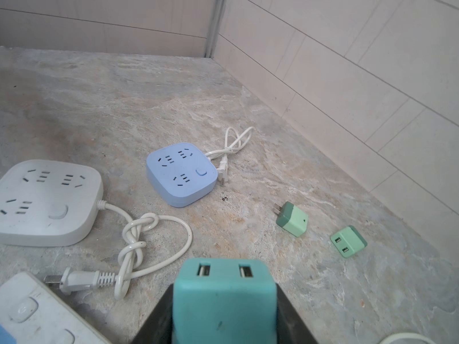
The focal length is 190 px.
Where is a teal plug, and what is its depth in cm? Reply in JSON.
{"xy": [223, 300], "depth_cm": 7.1}
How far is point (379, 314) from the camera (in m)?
0.298
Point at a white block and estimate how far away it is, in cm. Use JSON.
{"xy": [40, 202], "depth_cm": 21.6}
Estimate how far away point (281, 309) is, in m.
0.075
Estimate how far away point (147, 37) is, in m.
0.630
